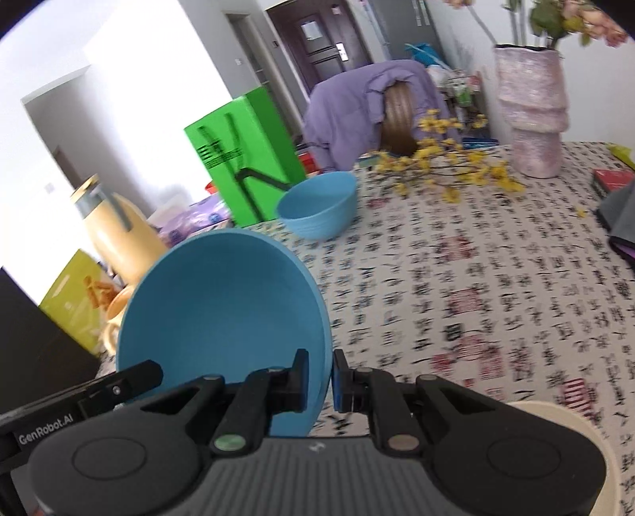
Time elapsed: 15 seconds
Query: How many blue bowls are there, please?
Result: Two
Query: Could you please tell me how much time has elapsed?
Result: 15 seconds
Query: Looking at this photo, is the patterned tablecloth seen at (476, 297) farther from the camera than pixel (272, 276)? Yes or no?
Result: Yes.
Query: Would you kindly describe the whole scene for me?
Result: A black gripper reaches over a table covered with a cloth printed with dark and red writing-like marks, where two blue bowls, a green bag and a tan jug can be seen. Yellow flowers and a pink vase stand farther back, near a chair with a purple cloth draped over it. Behind the table are pale walls and a dark door.
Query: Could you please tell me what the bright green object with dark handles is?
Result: A green bag
